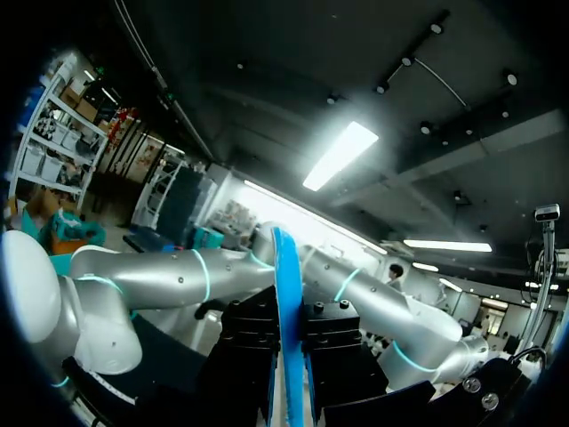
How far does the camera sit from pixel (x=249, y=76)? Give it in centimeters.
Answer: roughly 232 centimeters
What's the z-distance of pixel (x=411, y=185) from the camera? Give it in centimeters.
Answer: roughly 275 centimeters
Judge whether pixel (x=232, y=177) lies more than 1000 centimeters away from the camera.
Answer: nope
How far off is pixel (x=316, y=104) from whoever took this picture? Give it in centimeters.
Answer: roughly 237 centimeters
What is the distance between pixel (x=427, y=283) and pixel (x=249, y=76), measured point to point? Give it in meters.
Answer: roughly 7.24 meters
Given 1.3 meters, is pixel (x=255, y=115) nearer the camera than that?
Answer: nope
